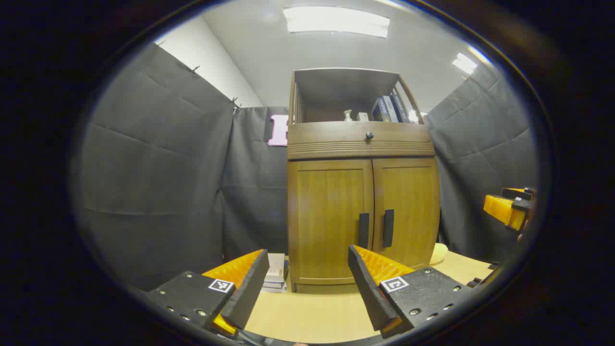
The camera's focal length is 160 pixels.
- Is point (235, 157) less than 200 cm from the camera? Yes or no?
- Yes
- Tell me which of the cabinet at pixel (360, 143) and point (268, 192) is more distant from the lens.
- Point (268, 192)
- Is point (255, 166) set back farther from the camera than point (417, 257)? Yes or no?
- Yes
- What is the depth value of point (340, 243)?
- 42.1 cm
